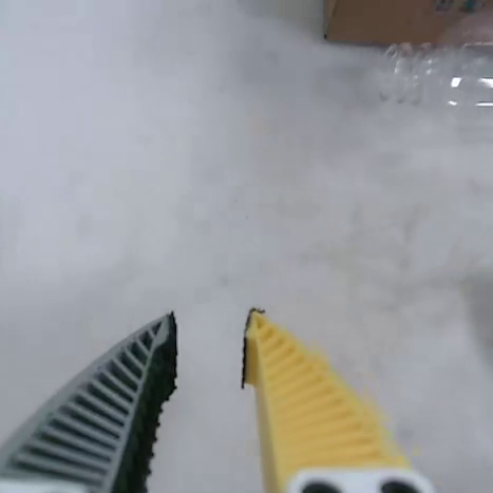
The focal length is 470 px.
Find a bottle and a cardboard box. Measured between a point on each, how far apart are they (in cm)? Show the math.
Bottle: at (481, 76), depth ≈ 19.4 cm
Cardboard box: at (362, 21), depth ≈ 17.5 cm
Difference across the image ≈ 5.6 cm
Depth difference = 19.4 − 17.5 = 1.9 cm
Distance = √(difference across the image² + depth difference²) = √(5.6² + 1.9²) = 5.9 cm
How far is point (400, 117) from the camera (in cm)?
19.0
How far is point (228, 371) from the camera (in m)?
0.162
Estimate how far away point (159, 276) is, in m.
0.171
